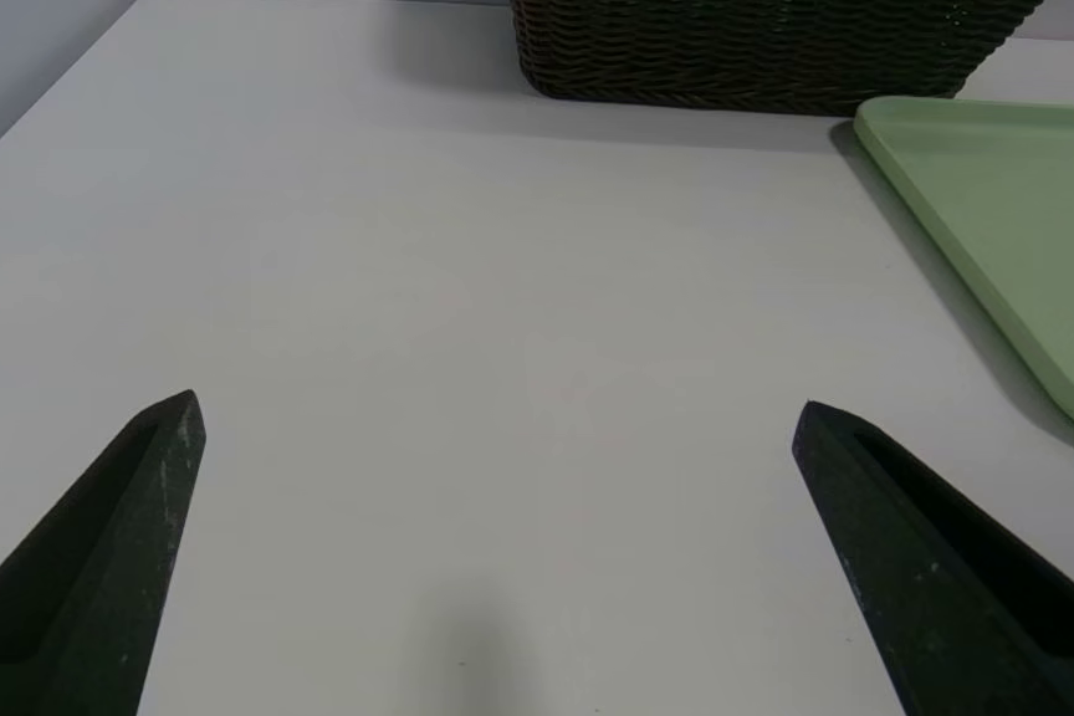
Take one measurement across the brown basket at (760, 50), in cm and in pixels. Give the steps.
Physical size: about 23.9 cm
Edges: (520, 52), (990, 52)
Size in pixels = 990 - 520 = 470 px
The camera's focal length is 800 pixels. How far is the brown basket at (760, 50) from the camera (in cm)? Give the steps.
Depth = focal length * physical size / size in pixels = 800 * 23.9 / 470 = 40.7 cm
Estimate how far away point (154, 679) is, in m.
0.188
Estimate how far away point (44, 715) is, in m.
0.070
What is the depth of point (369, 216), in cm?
34.1
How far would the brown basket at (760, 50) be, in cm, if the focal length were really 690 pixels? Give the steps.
Depth = focal length * physical size / size in pixels = 690 * 23.9 / 470 = 35.1 cm
